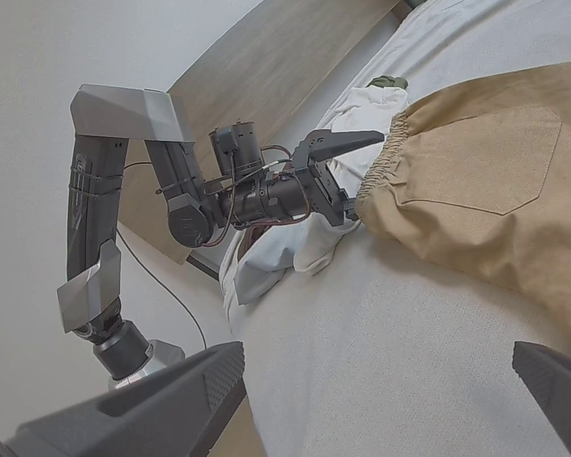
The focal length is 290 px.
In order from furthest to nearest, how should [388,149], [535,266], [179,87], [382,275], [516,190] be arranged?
[179,87] > [388,149] > [382,275] > [516,190] > [535,266]

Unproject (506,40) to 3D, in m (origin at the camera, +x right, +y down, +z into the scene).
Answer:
(0.325, -0.297, 0.305)

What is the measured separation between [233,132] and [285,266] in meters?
0.244

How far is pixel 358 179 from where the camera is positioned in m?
0.402

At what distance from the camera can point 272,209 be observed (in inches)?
13.45

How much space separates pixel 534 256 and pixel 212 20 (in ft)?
4.131

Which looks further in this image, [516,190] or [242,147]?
[242,147]

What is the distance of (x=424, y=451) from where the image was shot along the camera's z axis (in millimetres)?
150

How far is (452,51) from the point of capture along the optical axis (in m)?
0.447

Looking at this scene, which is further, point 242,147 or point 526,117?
point 242,147

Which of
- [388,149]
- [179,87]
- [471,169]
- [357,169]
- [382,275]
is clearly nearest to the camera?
[471,169]

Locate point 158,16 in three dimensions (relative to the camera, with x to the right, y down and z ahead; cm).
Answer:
(-53.4, -76.1, 94.2)

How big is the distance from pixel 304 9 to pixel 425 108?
1.000 metres

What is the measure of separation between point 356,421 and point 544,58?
43.8cm

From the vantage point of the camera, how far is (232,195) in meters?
0.352

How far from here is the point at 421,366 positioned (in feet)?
0.626

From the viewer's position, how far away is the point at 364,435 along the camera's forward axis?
19.8 centimetres

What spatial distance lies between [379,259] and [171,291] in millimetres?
939

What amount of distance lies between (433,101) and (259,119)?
31.74 inches

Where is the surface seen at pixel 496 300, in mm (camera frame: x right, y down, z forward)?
(140, 54, 162)

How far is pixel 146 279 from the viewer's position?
104.3 centimetres

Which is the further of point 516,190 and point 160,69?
point 160,69

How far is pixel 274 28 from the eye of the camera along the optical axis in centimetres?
98.1
